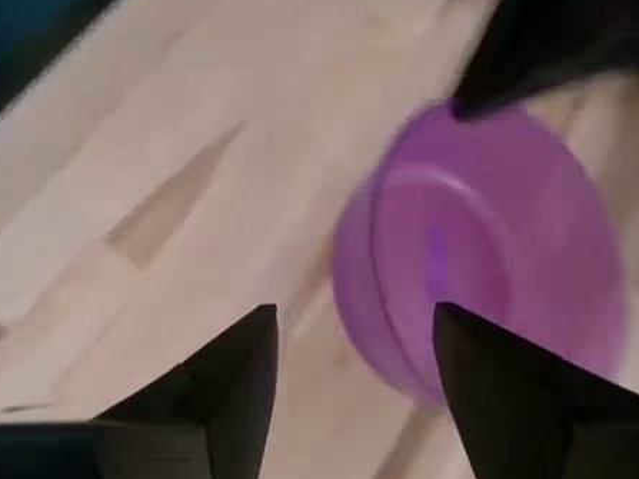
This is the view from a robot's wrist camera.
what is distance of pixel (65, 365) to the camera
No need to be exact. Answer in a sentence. I'd estimate 262 millimetres.
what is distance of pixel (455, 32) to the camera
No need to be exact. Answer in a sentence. I'd estimate 351 millimetres.
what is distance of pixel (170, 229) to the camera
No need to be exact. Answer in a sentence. I'd estimate 289 millimetres.
